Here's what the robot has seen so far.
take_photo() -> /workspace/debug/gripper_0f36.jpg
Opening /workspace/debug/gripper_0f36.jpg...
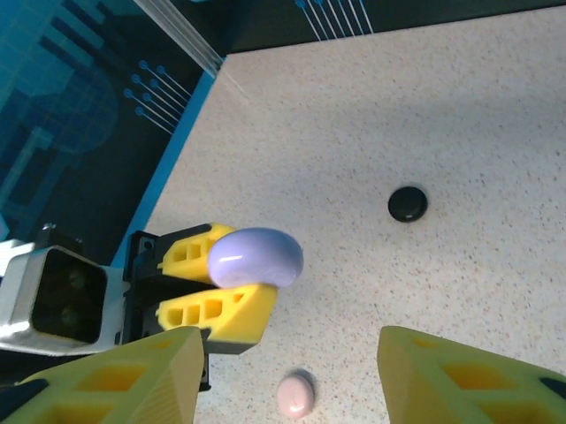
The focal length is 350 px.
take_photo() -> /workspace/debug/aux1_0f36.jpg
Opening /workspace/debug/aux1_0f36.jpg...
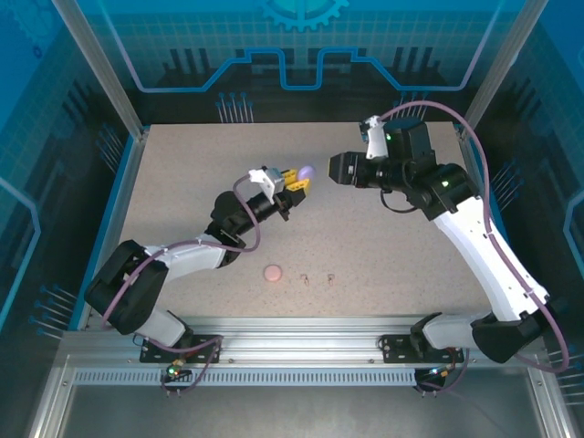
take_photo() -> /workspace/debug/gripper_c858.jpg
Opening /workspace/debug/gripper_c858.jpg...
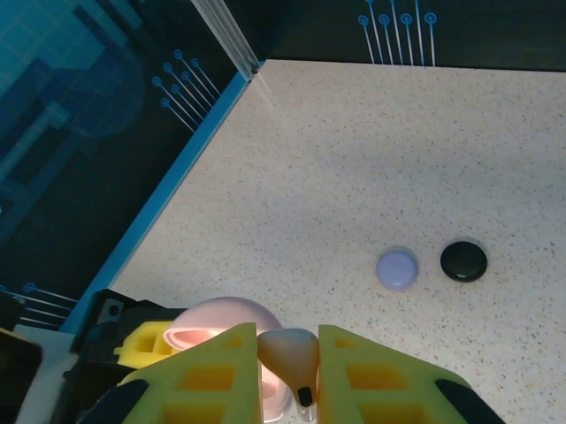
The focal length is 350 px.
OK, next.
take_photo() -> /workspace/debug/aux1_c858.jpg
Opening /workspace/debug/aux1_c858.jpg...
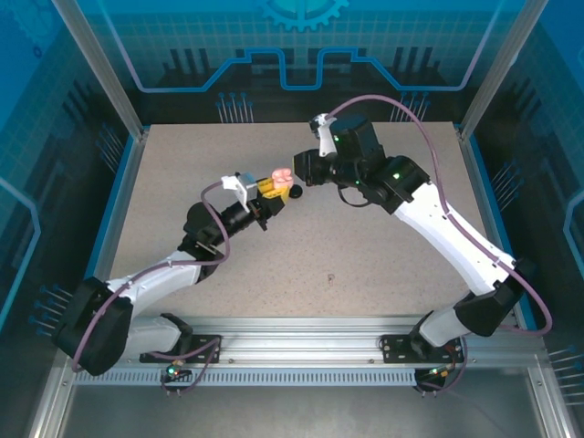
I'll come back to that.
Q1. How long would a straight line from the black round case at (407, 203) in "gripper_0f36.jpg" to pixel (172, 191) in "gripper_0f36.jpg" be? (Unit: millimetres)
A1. I'd say 495 mm.

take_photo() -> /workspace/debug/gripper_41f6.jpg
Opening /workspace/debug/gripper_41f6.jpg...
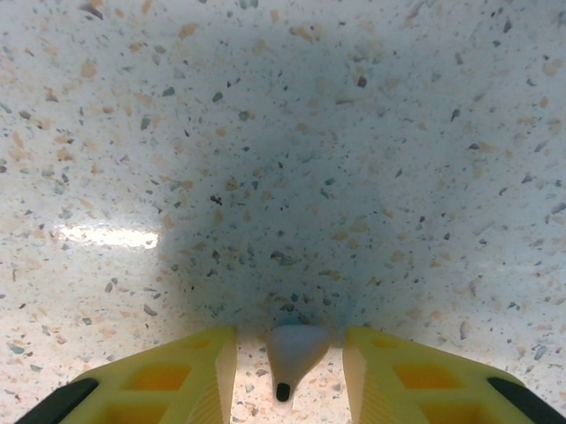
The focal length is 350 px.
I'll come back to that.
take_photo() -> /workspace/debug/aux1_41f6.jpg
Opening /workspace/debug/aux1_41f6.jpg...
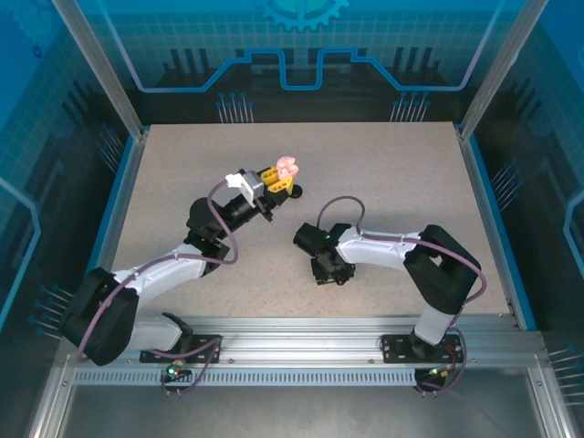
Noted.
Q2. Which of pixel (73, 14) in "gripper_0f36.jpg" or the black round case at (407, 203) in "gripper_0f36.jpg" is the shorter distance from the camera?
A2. The black round case at (407, 203) in "gripper_0f36.jpg" is in front.

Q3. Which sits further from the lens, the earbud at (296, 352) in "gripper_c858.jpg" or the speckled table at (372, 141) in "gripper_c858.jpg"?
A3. Looks like the speckled table.

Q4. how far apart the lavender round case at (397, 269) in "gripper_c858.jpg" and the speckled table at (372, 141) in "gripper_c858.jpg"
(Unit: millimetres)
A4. Estimated: 225 mm.

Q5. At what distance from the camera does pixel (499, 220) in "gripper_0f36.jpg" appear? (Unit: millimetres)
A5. Roughly 394 mm.

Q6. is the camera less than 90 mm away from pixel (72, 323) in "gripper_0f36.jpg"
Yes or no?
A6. no

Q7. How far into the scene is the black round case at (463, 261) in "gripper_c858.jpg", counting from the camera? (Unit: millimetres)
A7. Estimated at 395 mm.

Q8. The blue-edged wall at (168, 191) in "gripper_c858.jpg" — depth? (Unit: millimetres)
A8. It's 722 mm away.

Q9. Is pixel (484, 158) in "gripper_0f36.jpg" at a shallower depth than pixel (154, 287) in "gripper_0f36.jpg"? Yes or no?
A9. no

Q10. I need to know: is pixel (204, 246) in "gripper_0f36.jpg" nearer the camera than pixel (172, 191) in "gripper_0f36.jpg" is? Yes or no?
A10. yes

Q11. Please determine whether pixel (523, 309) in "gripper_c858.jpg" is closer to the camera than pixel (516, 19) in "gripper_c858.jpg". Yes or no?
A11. yes

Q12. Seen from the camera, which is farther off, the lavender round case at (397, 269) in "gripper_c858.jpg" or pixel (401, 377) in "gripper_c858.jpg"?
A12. the lavender round case at (397, 269) in "gripper_c858.jpg"

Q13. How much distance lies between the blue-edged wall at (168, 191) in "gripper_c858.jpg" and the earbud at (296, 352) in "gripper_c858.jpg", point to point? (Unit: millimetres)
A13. I'd say 689 mm.

